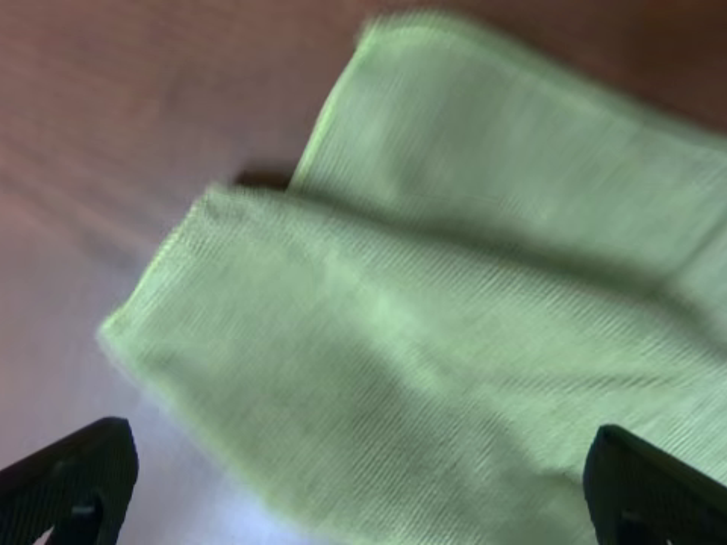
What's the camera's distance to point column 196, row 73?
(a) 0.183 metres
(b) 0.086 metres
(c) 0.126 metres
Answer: a
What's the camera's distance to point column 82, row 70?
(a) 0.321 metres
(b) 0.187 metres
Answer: b
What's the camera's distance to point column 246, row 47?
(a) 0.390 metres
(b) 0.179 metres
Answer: b
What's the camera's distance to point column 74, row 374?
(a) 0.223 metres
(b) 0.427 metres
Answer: a
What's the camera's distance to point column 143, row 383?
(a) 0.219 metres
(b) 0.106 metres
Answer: a
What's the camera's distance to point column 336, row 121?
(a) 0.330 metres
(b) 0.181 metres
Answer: b
